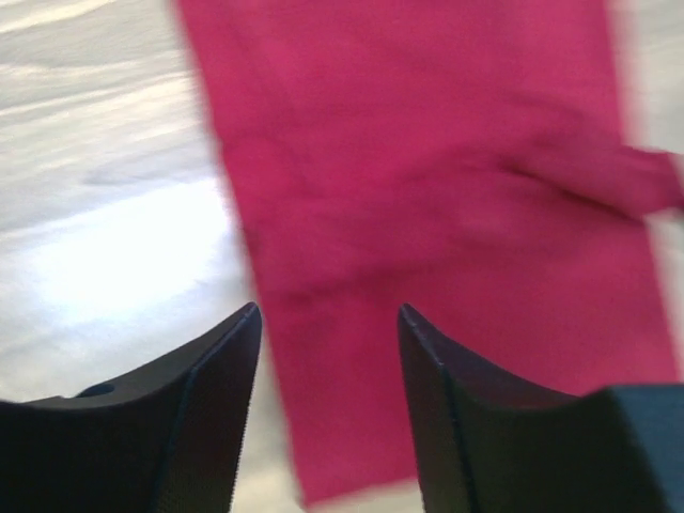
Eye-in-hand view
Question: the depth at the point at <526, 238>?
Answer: about 0.250 metres

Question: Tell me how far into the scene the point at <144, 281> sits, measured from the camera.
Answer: about 0.221 metres

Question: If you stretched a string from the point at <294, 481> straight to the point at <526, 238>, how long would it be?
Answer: about 0.197 metres

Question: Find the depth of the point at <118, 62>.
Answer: about 0.215 metres

